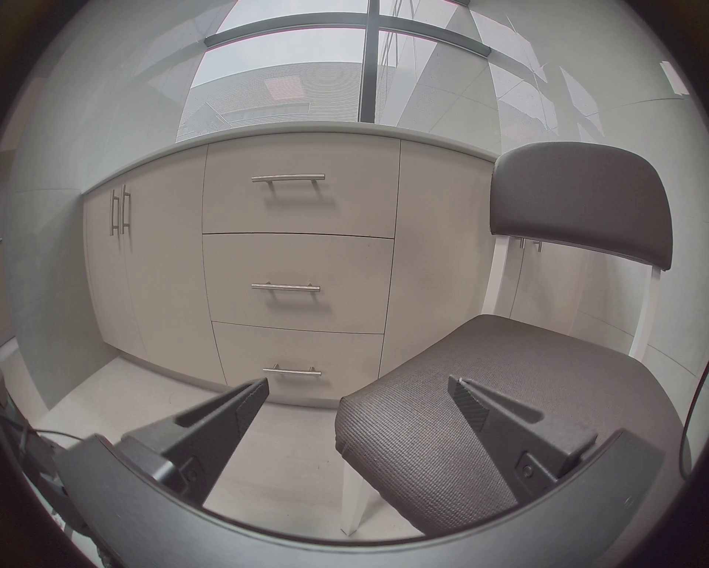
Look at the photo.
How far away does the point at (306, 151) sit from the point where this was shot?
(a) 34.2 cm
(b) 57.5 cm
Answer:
(a)
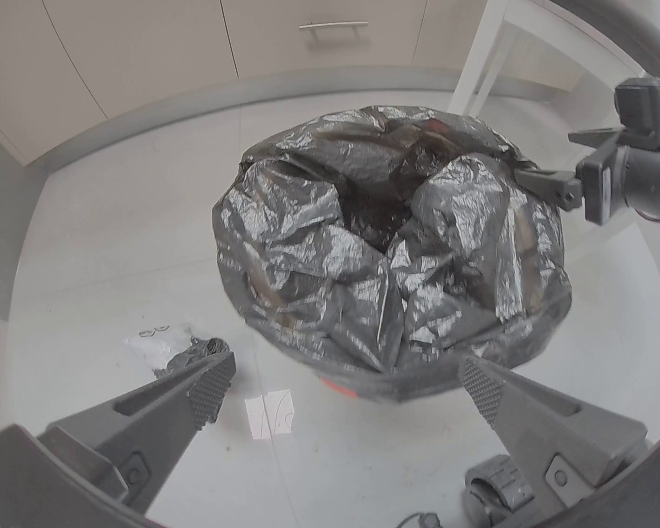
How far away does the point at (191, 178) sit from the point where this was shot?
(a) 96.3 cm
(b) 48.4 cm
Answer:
(b)
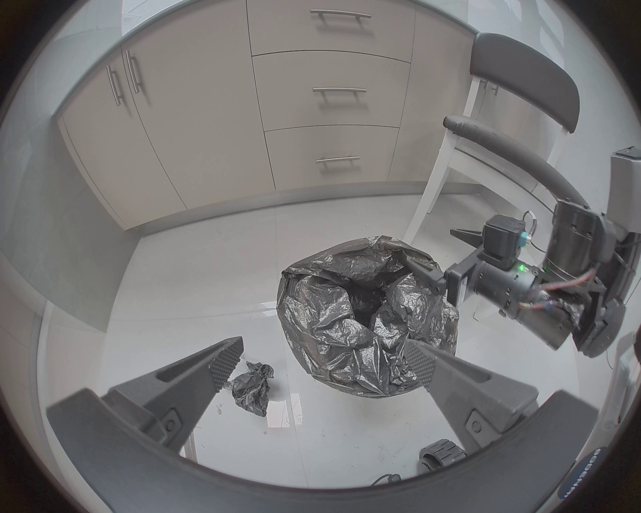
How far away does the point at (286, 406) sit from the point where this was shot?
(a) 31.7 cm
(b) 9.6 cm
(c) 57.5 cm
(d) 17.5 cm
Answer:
(a)
